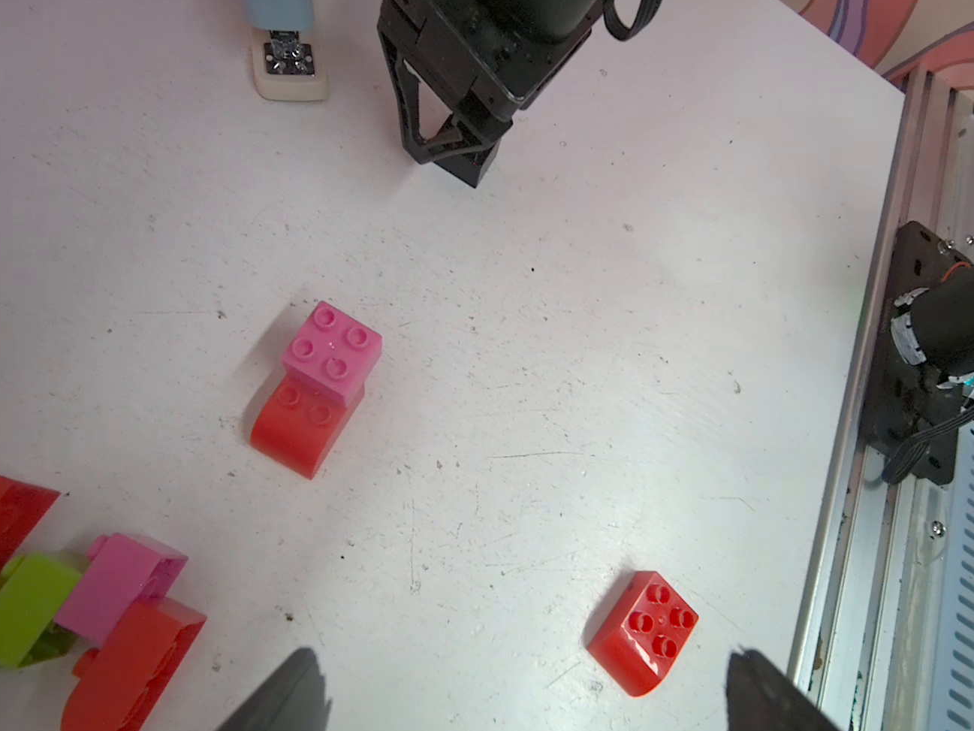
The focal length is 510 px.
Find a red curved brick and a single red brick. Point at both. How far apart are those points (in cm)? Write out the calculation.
Red curved brick: pixel (296, 437), depth ≈ 22.6 cm
Single red brick: pixel (643, 631), depth ≈ 24.2 cm
Offset in the image plane ≈ 18.2 cm
Depth offset = 24.2 - 22.6 = 1.6 cm
Total distance = √(offset in the image plane² + depth offset²) = √(18.2² + 1.6²) = 18.3 cm
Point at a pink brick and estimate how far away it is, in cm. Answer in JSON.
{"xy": [331, 348], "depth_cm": 22.1}
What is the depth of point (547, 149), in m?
0.34
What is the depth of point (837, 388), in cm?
35.0
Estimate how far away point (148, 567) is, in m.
0.19
